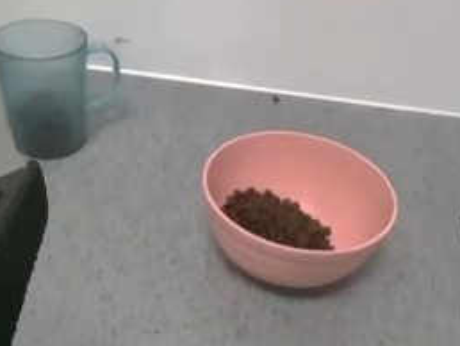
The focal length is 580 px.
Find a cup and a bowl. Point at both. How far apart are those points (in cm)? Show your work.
Cup: at (40, 88), depth ≈ 50.6 cm
Bowl: at (325, 263), depth ≈ 39.3 cm
Gap across the image ≈ 26.8 cm
Depth gap = 50.6 − 39.3 = 11.3 cm
Distance = √(gap across the image² + depth gap²) = √(26.8² + 11.3²) = 29.1 cm
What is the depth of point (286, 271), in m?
0.408
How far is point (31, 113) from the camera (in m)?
0.520
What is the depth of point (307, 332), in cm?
42.1
